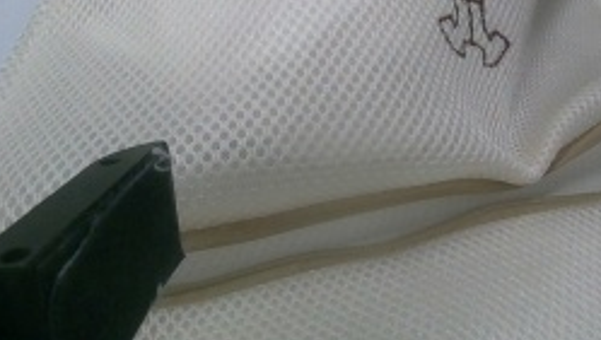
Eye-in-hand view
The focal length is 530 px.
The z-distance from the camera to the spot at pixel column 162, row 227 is 9.2 centimetres.
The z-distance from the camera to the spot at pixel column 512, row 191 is 20.5 centimetres.
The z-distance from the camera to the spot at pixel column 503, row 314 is 17.8 centimetres.
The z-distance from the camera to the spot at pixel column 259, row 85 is 17.0 centimetres.
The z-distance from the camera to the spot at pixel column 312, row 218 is 18.4 centimetres.
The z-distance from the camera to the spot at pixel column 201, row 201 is 16.7 centimetres.
